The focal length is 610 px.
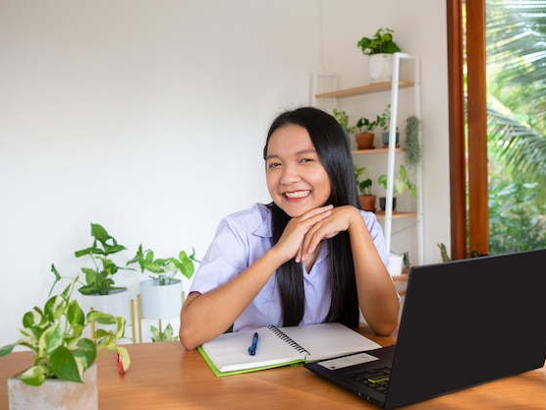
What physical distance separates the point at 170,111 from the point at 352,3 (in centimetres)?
133

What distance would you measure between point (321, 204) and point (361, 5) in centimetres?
248

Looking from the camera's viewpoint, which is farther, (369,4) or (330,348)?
(369,4)

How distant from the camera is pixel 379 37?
3409mm

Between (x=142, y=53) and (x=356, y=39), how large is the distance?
1319 mm

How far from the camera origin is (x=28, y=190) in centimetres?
335

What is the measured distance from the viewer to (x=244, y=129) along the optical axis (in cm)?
386

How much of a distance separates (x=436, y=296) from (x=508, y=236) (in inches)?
92.6

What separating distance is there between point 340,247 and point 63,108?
7.62 feet

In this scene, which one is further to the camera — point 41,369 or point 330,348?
point 330,348

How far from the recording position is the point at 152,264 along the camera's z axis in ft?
10.5

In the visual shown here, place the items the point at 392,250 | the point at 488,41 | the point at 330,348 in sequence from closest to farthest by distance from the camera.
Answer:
1. the point at 330,348
2. the point at 488,41
3. the point at 392,250

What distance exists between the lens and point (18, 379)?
2.60 feet

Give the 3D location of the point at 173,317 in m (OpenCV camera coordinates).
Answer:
(-0.54, 0.60, 3.31)

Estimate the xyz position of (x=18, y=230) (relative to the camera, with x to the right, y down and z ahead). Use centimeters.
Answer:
(-137, 14, 333)

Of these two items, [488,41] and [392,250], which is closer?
[488,41]

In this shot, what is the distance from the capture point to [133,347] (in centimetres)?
131

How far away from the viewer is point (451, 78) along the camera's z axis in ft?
10.4

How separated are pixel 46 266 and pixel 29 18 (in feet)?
4.42

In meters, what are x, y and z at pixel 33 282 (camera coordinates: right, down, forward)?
(-1.31, 0.42, 3.37)

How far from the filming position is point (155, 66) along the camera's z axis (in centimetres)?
361

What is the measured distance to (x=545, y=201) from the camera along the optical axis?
2.86m

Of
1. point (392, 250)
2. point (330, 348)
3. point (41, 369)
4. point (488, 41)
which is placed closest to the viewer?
point (41, 369)
